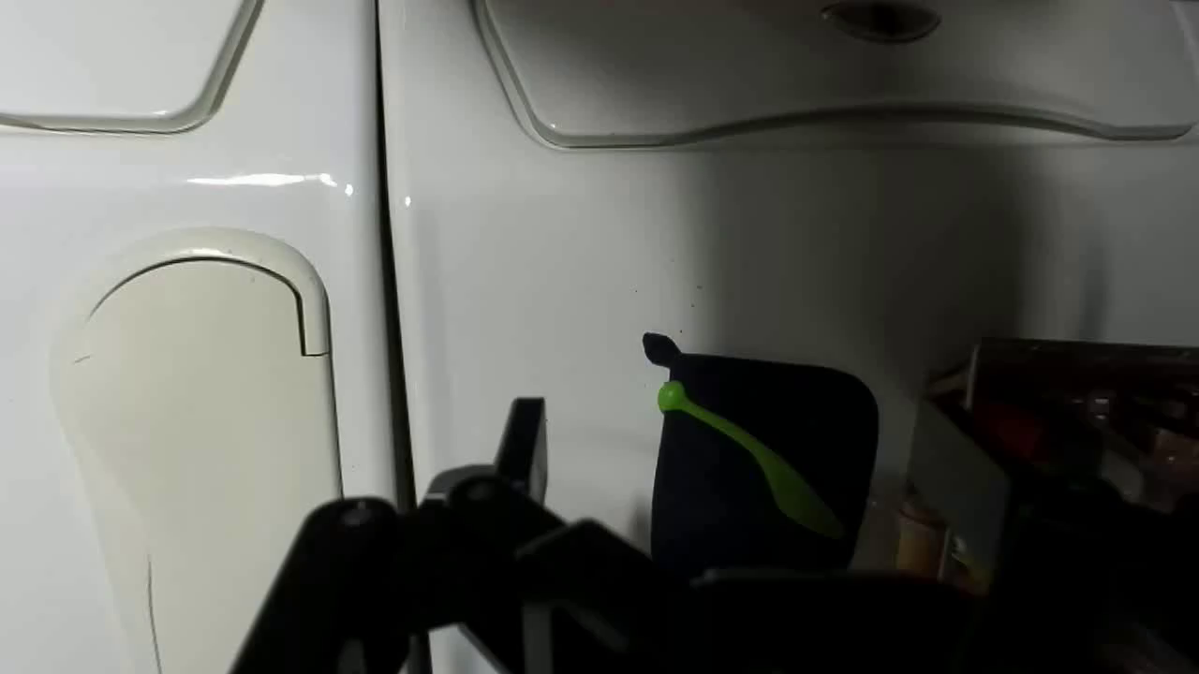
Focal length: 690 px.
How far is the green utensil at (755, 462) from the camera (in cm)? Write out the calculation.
True size ≈ 15.6 cm
Edge pixels: (663, 385), (843, 537)
Size in pixels = √((843 - 663)² + (537 - 385)²) = 236 px
Depth = focal length × true size / size in pixels = 690 × 15.6 / 236 = 45.6 cm
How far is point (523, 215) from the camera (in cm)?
39.3
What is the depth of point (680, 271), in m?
0.419
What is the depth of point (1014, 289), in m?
0.472
